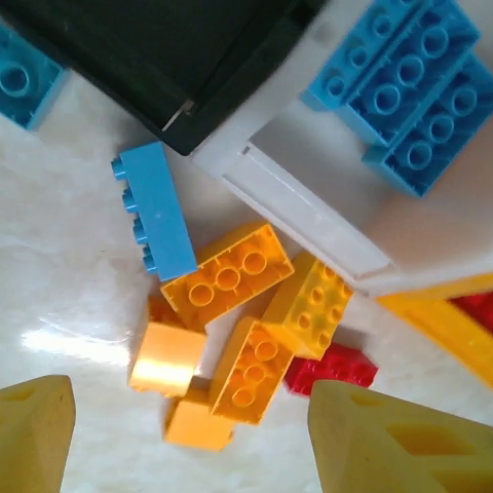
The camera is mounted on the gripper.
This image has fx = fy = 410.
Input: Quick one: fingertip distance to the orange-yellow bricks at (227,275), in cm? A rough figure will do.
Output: 12 cm
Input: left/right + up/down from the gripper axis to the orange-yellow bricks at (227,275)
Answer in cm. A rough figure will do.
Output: 2 cm right and 3 cm down
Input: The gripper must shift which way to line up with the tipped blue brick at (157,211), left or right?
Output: left
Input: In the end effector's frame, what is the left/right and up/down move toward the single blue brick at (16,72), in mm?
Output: 76 mm left and 65 mm up
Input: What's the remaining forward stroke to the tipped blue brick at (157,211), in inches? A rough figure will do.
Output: 4 in
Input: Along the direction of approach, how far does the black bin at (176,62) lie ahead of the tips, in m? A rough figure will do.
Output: 0.14 m
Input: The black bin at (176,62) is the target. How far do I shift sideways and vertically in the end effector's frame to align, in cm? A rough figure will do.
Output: 1 cm left and 7 cm up
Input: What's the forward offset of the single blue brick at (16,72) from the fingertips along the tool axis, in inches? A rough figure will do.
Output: 5 in
